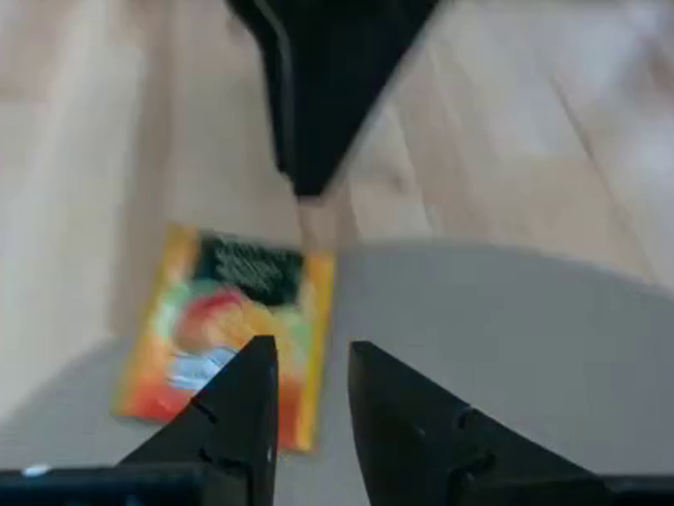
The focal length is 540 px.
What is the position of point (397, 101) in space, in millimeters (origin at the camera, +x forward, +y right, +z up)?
(290, 31, 80)

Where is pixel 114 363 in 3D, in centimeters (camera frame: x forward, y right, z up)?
(17.7, -7.7, -3.8)

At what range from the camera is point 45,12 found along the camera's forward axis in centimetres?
30.0

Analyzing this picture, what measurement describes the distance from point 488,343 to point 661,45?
263 mm

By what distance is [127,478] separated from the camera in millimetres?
34

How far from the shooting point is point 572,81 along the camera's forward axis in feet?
1.05

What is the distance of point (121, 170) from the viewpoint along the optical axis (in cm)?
23.2

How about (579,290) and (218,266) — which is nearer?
(218,266)

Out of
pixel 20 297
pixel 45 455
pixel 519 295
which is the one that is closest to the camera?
pixel 45 455

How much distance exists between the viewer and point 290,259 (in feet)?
0.69

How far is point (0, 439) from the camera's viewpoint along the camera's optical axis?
15.5 cm

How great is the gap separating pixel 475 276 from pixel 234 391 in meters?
0.16

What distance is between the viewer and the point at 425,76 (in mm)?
306

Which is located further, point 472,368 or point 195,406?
point 472,368

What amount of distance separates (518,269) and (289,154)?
0.355 feet

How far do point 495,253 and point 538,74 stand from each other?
0.14m

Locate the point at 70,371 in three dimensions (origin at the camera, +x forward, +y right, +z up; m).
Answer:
(0.172, -0.092, -0.041)

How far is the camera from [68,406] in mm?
165

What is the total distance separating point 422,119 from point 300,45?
5.12 inches

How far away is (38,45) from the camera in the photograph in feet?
0.92

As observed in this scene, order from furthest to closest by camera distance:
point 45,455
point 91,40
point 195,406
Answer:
point 91,40, point 45,455, point 195,406

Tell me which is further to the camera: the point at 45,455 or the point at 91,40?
the point at 91,40
